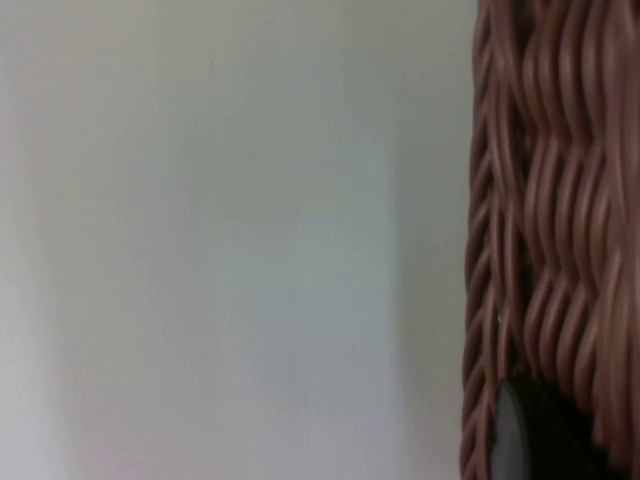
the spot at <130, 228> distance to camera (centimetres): 21
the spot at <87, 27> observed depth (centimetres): 19
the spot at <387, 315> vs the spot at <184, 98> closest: spot at <184, 98>
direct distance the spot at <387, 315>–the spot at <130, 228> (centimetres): 11
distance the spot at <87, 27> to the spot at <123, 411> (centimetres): 13
